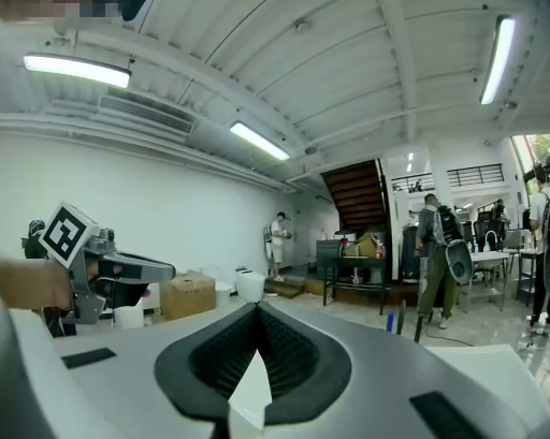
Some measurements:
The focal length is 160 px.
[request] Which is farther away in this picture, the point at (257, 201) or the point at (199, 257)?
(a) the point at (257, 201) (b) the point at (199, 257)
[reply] a
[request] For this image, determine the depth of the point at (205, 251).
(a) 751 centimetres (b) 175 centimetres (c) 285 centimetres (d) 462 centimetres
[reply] c
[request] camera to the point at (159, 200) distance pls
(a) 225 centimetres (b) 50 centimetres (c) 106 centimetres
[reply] a
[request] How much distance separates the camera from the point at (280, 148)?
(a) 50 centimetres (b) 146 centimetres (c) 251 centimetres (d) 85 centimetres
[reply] c
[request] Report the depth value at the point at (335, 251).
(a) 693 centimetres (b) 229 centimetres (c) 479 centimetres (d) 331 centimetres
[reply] d
